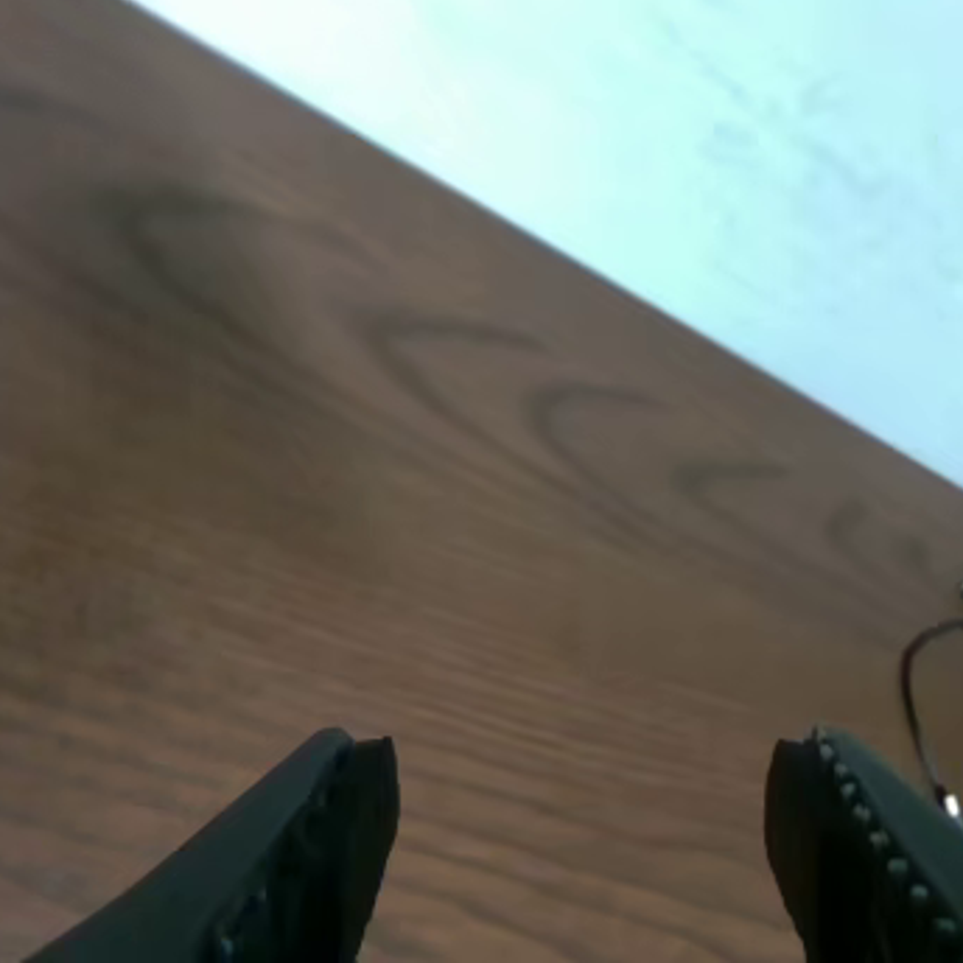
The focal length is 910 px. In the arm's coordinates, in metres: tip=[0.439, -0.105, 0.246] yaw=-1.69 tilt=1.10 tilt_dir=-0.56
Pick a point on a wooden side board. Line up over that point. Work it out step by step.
Wooden side board: at (202, 460)
Going straight down, the gripper lands at: (27, 872)
Gap right in the image: about 0.022 m
Gap up in the image: about 0.143 m
Image right, in the arm's axes = (cos(yaw), sin(yaw)) = (cos(-1.69), sin(-1.69)) = (-0.119, -0.993)
Image up, in the arm's axes = (-sin(yaw), cos(yaw)) = (0.993, -0.119)
Move = gap right * image right + gap up * image up = 0.022 * (-0.119, -0.993) + 0.143 * (0.993, -0.119) = (0.139, -0.039) m
Target = tip + move = (0.439, -0.105) + (0.139, -0.039) = (0.578, -0.144) m
Length of the move = sqrt(0.139^2 + (-0.039)^2) = 0.144 m
Lined up before moving (within 0.02 m)? 0.144 >= 0.02, so no
